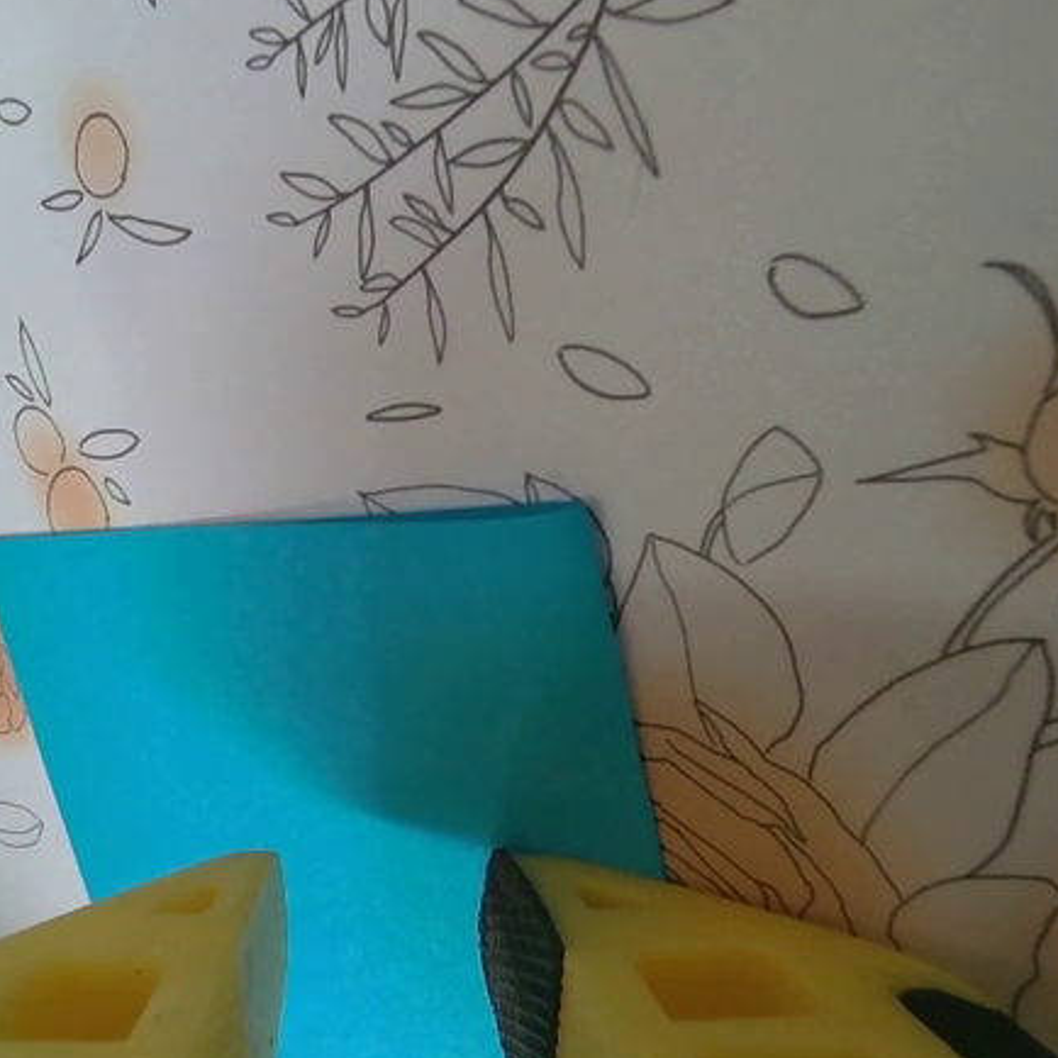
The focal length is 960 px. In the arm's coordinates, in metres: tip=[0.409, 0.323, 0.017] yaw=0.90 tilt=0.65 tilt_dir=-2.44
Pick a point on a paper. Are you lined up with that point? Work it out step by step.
Paper: at (315, 674)
Going straight down, the gripper lands at: (431, 862)
Error right in the picture ≈ -0.014 m
Error up in the picture ≈ 0.018 m
Picture right, in the arm's axes = (cos(yaw), sin(yaw)) = (cos(0.90), sin(0.90)) = (0.622, 0.783)
Picture up, in the arm's axes = (-sin(yaw), cos(yaw)) = (-0.783, 0.622)
Move = error right × picture right + error up × picture up = -0.014 × (0.622, 0.783) + 0.018 × (-0.783, 0.622) = (-0.023, 0.000) m
New position = tip + move = (0.409, 0.323) + (-0.023, 0.000) = (0.386, 0.323) m
Distance to move = √((-0.023)² + 0.000²) = 0.023 m
Lined up (within 0.02 m)? 0.023 ≥ 0.02, so no
